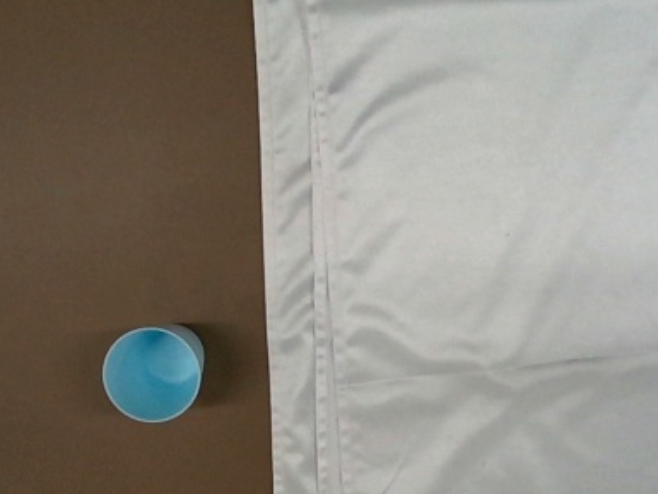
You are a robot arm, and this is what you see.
Compute the norm of the vector from the surface at (272,438) to the cloth at (576,294). 0.307 meters
How far is the cup at (152,376) to the surface at (340,240)? My estimate is 0.209 meters.
What depth does the camera see the surface at (303,399) at? About 0.595 meters from the camera.
